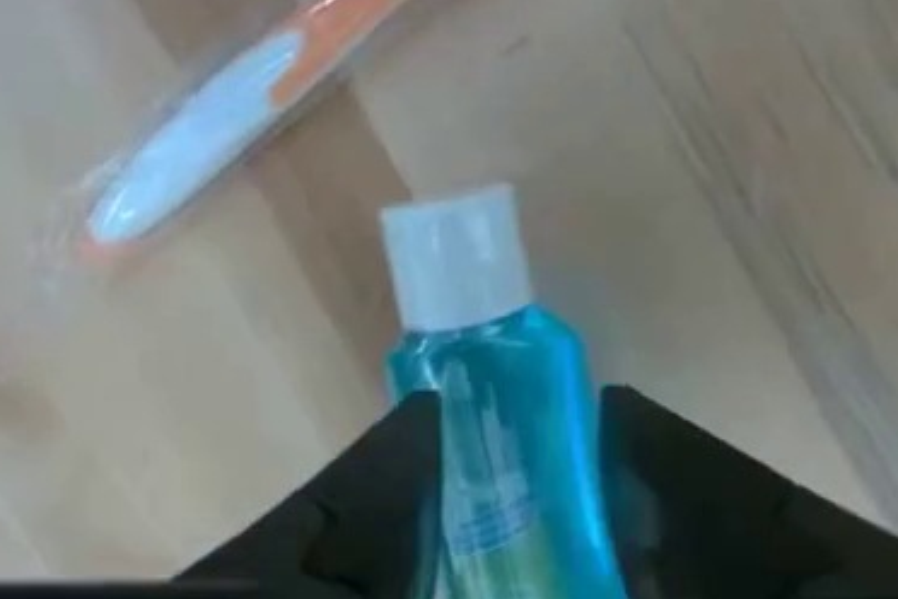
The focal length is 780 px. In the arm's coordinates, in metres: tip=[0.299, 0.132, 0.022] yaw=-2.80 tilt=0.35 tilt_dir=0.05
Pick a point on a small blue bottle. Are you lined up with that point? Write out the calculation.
Small blue bottle: pixel (498, 479)
Going straight down, the gripper lands at: (548, 388)
Gap right in the picture ≈ -0.006 m
Gap up in the picture ≈ -0.014 m
Picture right, in the arm's axes = (cos(yaw), sin(yaw)) = (cos(-2.80), sin(-2.80)) = (-0.942, -0.335)
Picture up, in the arm's axes = (-sin(yaw), cos(yaw)) = (0.335, -0.942)
Move = gap right · picture right + gap up · picture up = -0.006 · (-0.942, -0.335) + (-0.014) · (0.335, -0.942) = (0.001, 0.015) m
Goal = tip + move = (0.299, 0.132) + (0.001, 0.015) = (0.300, 0.147) m
Length of the move = √(0.001² + 0.015²) = 0.015 m
Lined up (within 0.02 m)? 0.015 < 0.02, so yes
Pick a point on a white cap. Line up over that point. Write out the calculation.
White cap: pixel (457, 259)
Going straight down, the gripper lands at: (548, 388)
Gap right in the picture ≈ -0.016 m
Gap up in the picture ≈ 0.018 m
Picture right, in the arm's axes = (cos(yaw), sin(yaw)) = (cos(-2.80), sin(-2.80)) = (-0.942, -0.335)
Picture up, in the arm's axes = (-sin(yaw), cos(yaw)) = (0.335, -0.942)
Move = gap right · picture right + gap up · picture up = -0.016 · (-0.942, -0.335) + 0.018 · (0.335, -0.942) = (0.021, -0.012) m
Goal = tip + move = (0.299, 0.132) + (0.021, -0.012) = (0.320, 0.120) m
Length of the move = √(0.021² + (-0.012)²) = 0.024 m
Already lined up (within 0.02 m)? 0.024 ≥ 0.02, so no
